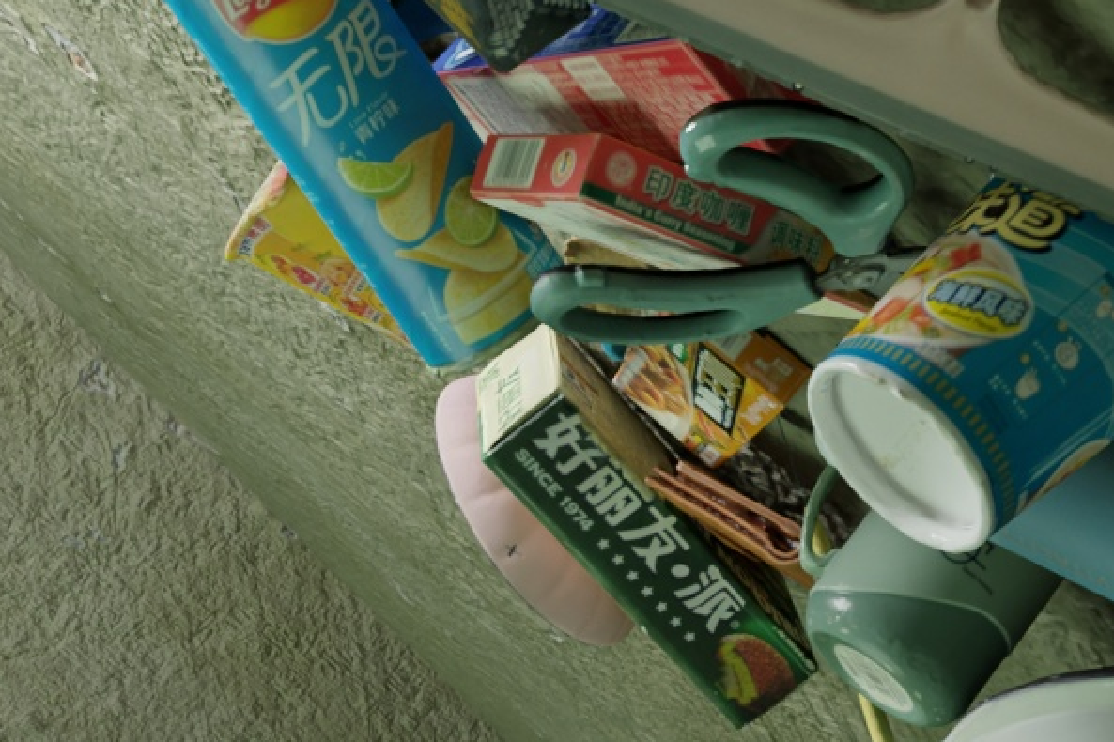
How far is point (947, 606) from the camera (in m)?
0.709
